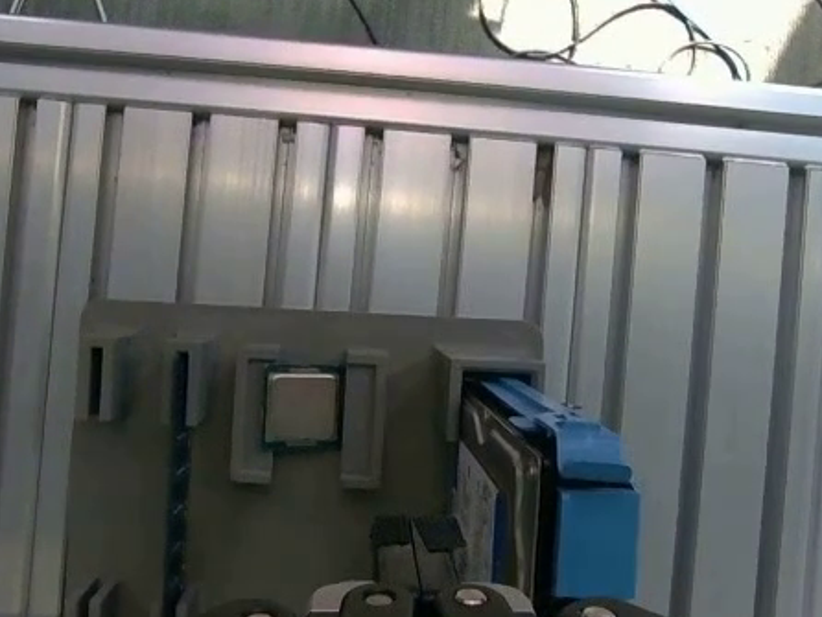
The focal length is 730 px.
Measured side to side, is the square silver processor chip located at <301, 393> larger than 0.5 inches? Yes or no? yes
What depth does the camera see the square silver processor chip located at <301, 393> at? Estimated at 12.4 inches.
